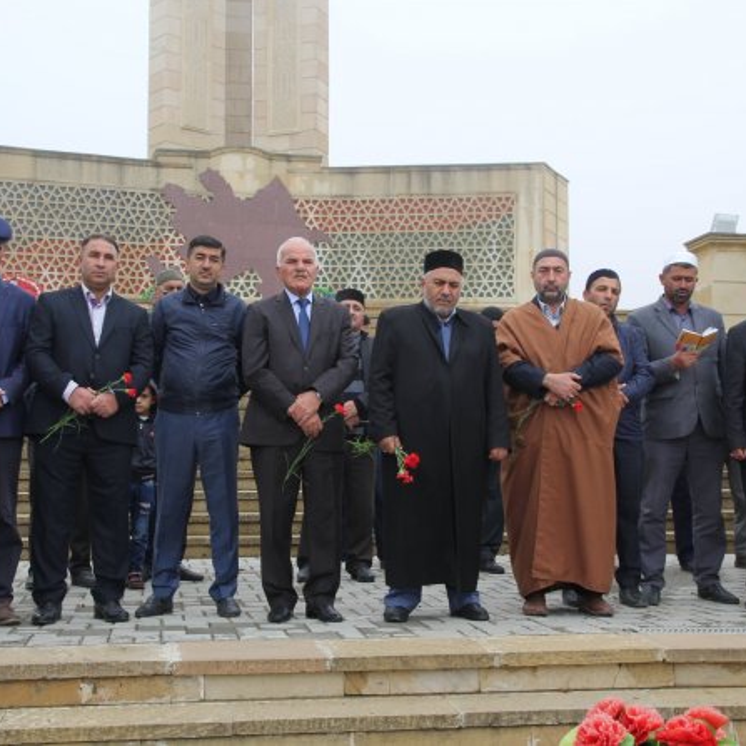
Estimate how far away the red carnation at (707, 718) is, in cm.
218.2
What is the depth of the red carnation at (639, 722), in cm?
213.9
